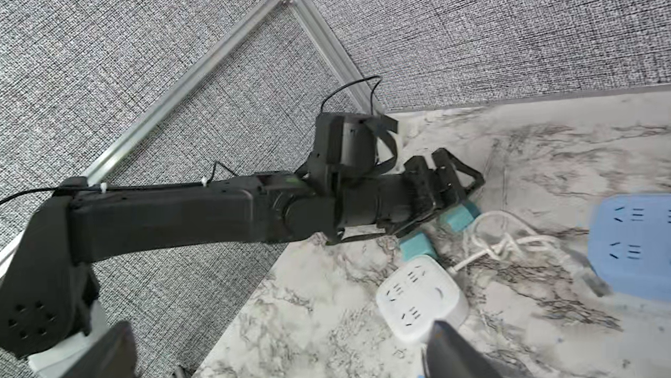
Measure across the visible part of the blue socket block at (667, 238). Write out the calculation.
True span ≈ 10.5 cm
Edges: (667, 193), (667, 303)
Span in the image = 303 - 193 = 110 px
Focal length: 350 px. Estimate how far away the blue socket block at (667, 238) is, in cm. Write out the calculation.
Depth = focal length × true span / span in the image = 350 × 10.5 / 110 = 33.4 cm
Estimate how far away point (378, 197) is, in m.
0.41
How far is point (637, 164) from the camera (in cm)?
43.0
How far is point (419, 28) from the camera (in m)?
0.69
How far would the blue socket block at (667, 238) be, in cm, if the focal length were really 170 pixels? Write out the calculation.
Depth = focal length × true span / span in the image = 170 × 10.5 / 110 = 16.2 cm
